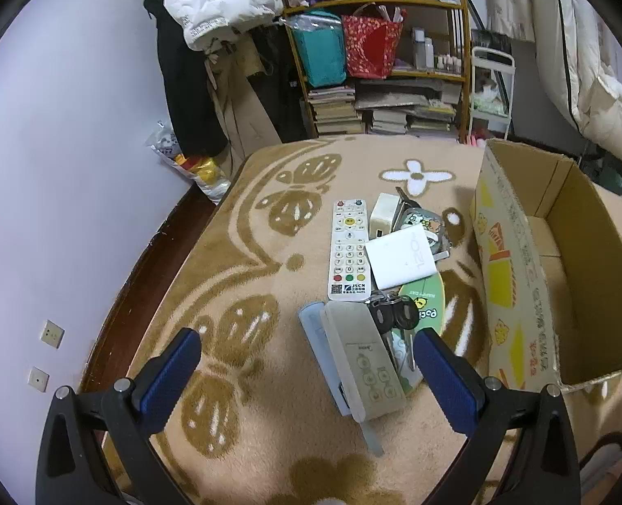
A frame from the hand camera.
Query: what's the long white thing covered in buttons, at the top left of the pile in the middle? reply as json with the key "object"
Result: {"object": "remote control"}
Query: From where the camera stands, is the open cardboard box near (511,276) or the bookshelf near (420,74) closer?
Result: The open cardboard box.
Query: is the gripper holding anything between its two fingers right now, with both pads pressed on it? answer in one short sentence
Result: no, the blue pads are wide apart and not gripping anything.
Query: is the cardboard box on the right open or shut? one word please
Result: open
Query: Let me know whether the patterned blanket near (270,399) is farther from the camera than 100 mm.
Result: Yes.
